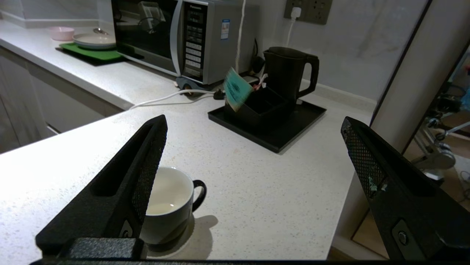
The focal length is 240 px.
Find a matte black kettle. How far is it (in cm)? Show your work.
Location: (286, 60)
Endpoints: (291, 48), (291, 102)
Size in pixels = 102 − 48 = 54 px
Physical size ≈ 16.9 cm
Depth = focal length × physical size ÷ size in pixels = 240 × 16.9 ÷ 54 = 75.1 cm
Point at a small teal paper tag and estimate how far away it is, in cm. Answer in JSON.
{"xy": [240, 94], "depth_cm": 60.2}
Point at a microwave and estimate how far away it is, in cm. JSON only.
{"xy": [177, 34], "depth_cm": 78.9}
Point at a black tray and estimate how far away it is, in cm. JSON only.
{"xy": [274, 139], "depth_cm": 63.8}
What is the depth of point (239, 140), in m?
0.63
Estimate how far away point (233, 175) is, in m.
0.51
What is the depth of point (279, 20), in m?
0.98
